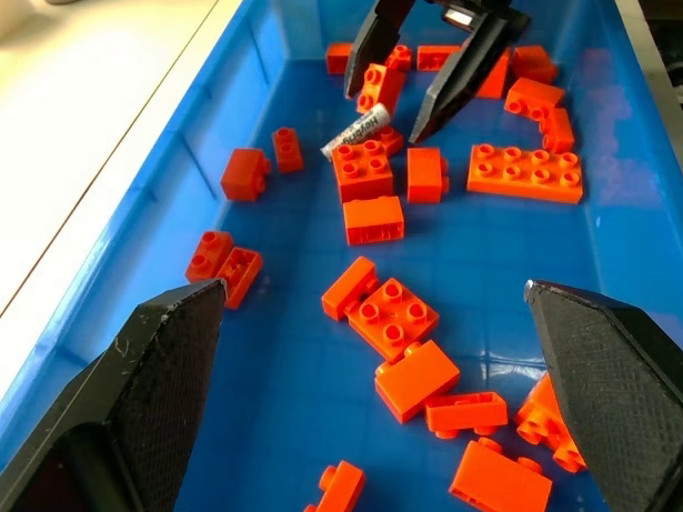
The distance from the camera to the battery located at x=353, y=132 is 10.3 in.
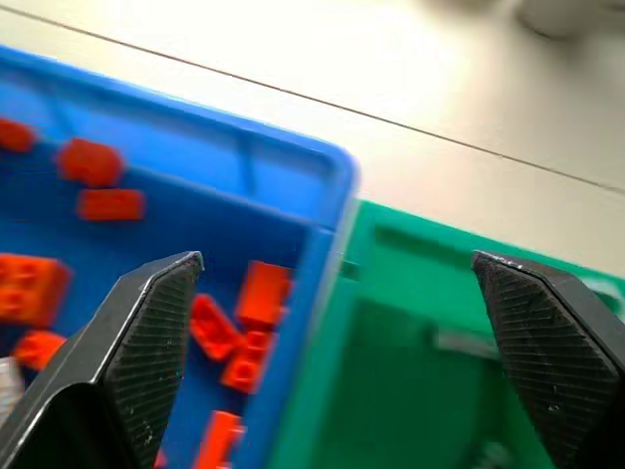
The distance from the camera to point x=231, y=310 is 7.9 in.
